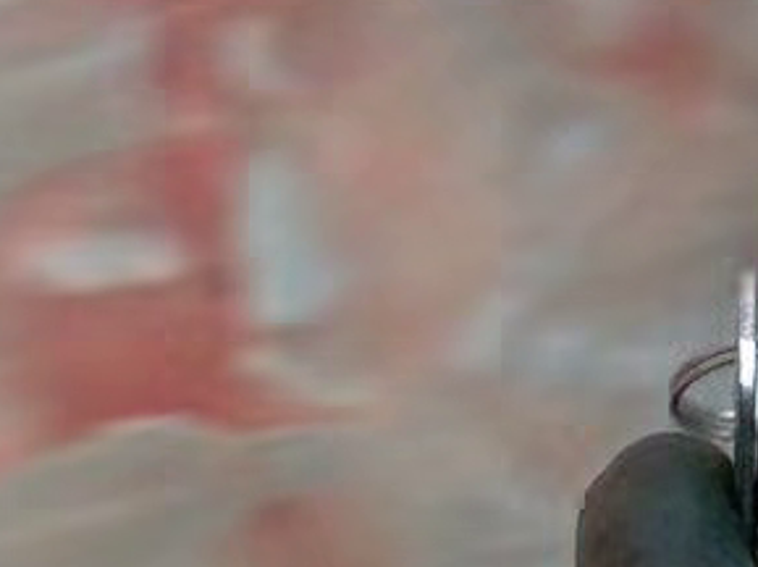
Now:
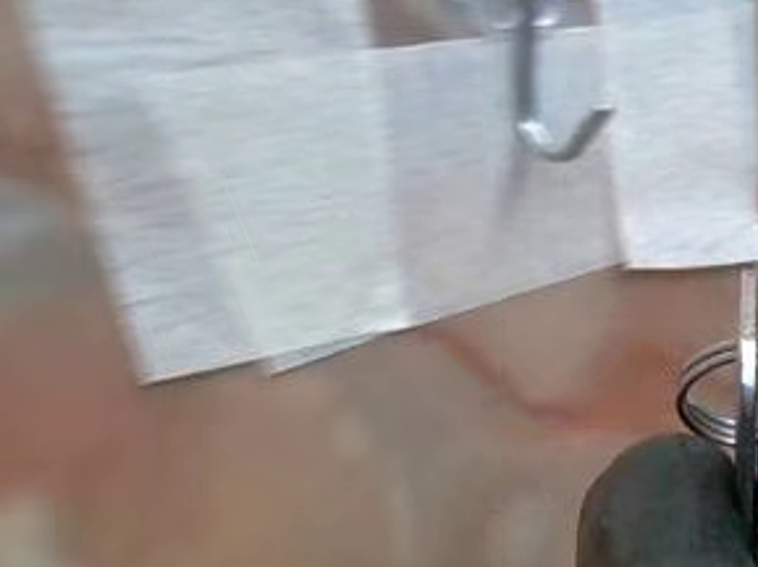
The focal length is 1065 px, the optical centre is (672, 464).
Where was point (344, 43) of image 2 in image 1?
out of view
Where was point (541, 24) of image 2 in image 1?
out of view
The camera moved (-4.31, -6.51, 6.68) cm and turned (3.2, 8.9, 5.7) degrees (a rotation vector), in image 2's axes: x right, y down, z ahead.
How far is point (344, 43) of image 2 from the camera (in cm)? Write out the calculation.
Match in image 1: out of view, so can't triangulate
Depth by eye ≈ 12.4 cm
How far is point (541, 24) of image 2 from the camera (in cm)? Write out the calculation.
Match in image 1: out of view, so can't triangulate
Depth by eye ≈ 14.1 cm
